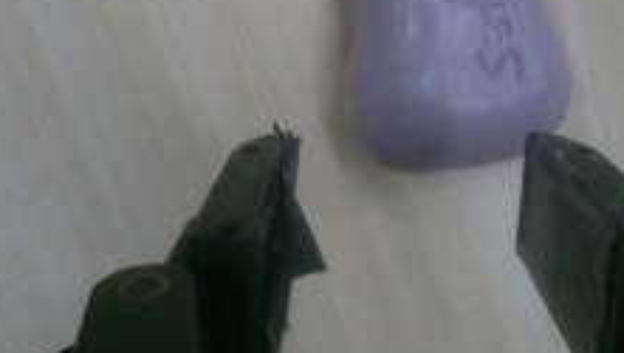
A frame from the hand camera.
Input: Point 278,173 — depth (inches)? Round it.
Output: 4 in
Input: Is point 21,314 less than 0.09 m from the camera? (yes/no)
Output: no
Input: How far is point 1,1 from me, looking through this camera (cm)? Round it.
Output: 15 cm
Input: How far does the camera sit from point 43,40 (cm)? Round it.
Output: 15 cm
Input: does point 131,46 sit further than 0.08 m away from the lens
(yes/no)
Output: yes
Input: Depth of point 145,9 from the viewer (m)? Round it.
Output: 0.15 m
